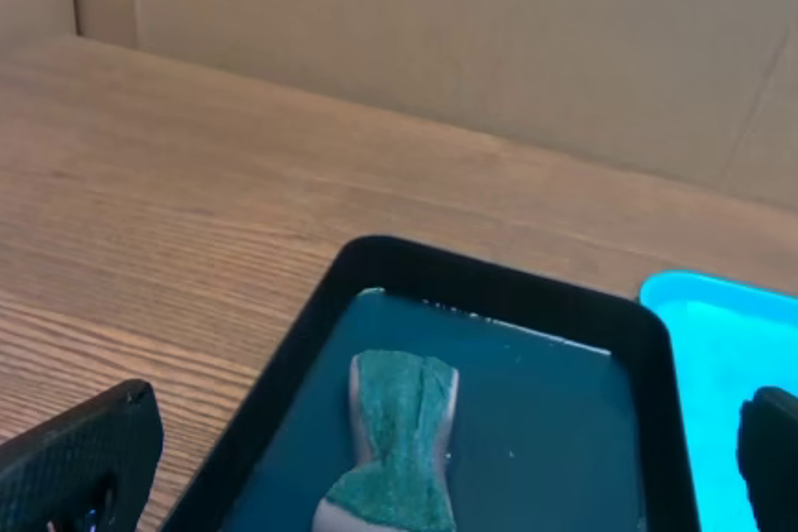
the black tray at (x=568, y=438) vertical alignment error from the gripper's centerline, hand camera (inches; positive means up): -6.5
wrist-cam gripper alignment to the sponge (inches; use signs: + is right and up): -1.0, -5.1
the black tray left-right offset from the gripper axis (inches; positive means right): +2.3
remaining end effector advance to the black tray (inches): 5.7
